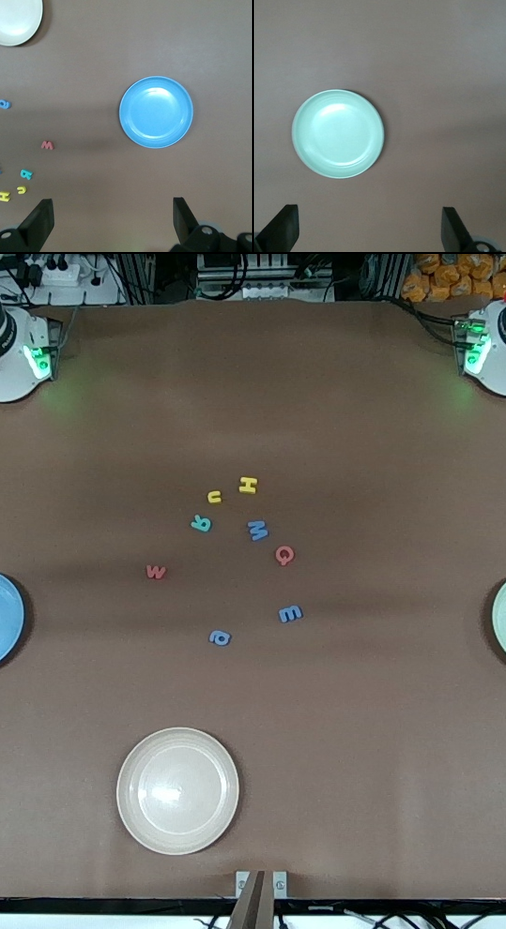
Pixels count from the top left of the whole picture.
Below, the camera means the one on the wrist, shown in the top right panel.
Left or right: which way must the jaws travel to line up with the mint plate at x=338, y=133? Left.
How far forward, along the gripper's axis, is the mint plate at x=338, y=133 from the tips of the jaws? A rough figure will do. Don't use digits. Thirty-nine centimetres.
